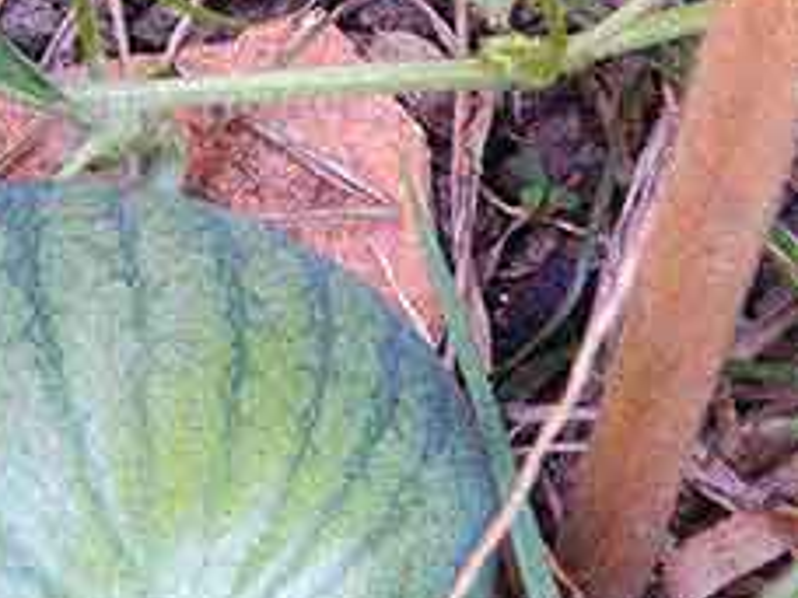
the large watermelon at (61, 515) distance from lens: 40.2 cm.
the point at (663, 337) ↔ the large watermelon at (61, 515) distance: 7.1 cm.
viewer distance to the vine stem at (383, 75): 45.0 cm.
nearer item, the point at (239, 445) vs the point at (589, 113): The point at (239, 445).
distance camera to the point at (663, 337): 41.7 cm.
